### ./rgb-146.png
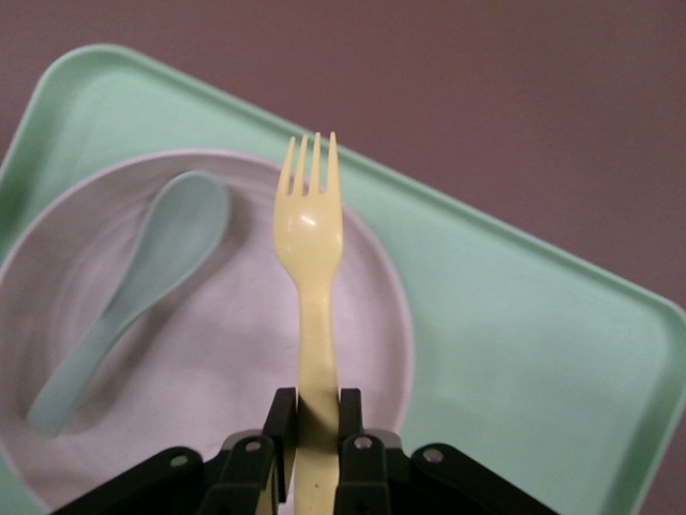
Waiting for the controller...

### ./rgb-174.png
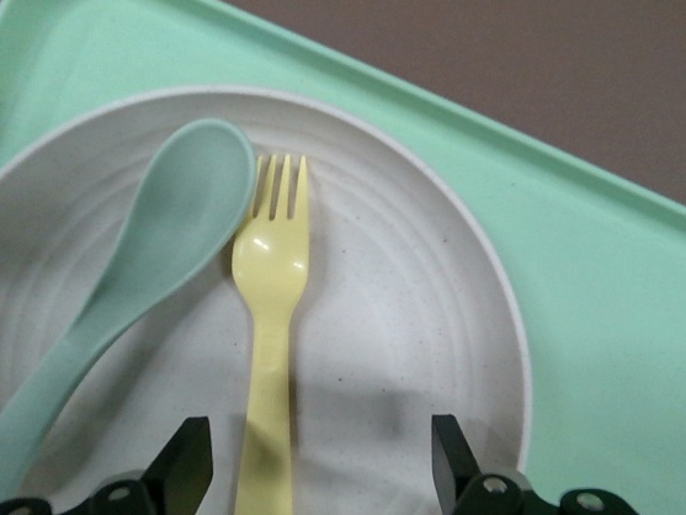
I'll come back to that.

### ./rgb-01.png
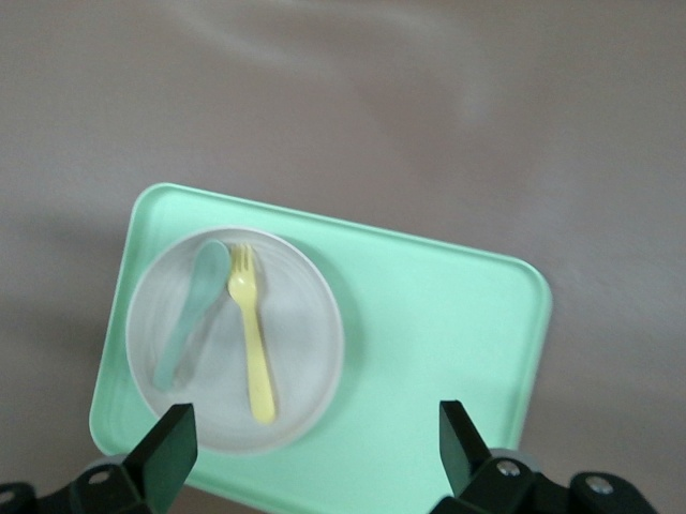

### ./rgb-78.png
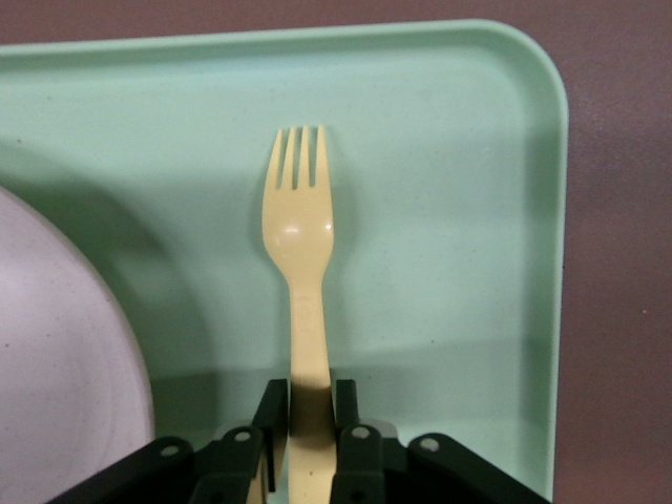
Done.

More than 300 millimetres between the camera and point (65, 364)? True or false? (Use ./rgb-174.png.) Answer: False.
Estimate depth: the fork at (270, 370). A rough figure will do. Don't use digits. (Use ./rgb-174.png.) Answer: One hundred sixty-two millimetres.
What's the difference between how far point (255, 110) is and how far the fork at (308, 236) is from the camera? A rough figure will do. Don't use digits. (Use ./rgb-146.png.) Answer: Sixty-four millimetres.
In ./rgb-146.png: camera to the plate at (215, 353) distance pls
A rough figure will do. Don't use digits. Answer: Two hundred fourteen millimetres.
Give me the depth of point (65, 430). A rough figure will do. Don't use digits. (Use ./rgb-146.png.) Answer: Two hundred five millimetres.
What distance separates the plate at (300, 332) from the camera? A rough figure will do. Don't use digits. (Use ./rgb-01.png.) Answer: Three hundred sixty-seven millimetres.
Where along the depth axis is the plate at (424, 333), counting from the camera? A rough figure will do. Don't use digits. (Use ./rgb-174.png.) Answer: One hundred seventy millimetres.
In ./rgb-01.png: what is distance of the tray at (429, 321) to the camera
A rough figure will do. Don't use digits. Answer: Three hundred fifty-one millimetres.
